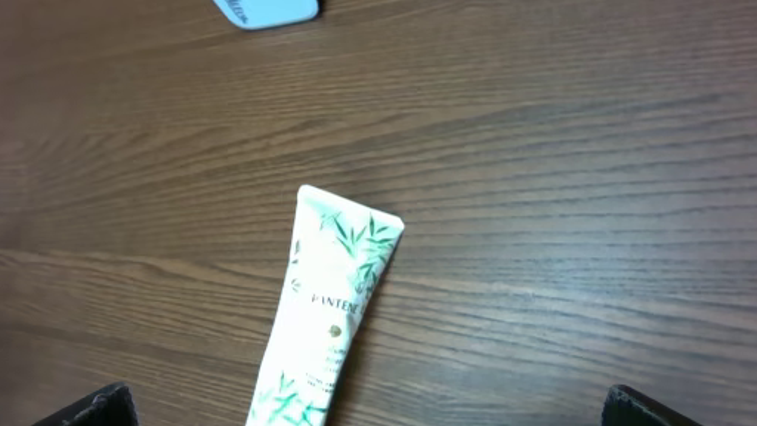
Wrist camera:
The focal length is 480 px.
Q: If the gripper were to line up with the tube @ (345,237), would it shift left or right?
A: left
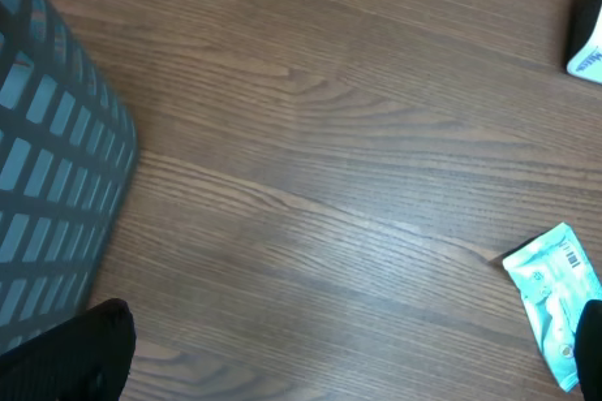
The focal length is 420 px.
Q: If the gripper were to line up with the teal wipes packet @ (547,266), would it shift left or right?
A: right
